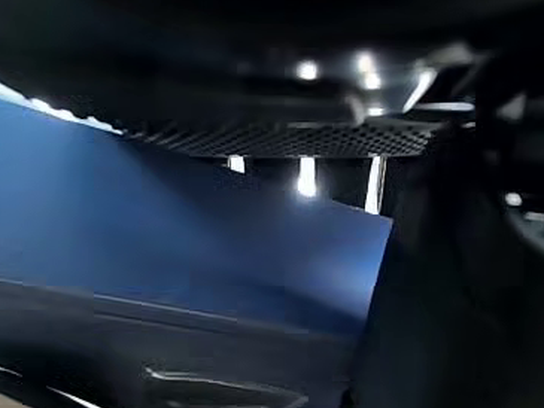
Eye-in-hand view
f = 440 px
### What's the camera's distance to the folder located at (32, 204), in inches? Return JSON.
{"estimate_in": 3.1}

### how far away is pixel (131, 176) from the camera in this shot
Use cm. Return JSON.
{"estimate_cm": 8.3}

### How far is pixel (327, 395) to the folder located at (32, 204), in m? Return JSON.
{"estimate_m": 0.062}

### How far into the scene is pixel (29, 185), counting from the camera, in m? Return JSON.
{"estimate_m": 0.079}

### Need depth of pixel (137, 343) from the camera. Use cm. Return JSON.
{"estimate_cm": 7.9}

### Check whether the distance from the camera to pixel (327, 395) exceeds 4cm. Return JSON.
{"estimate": true}

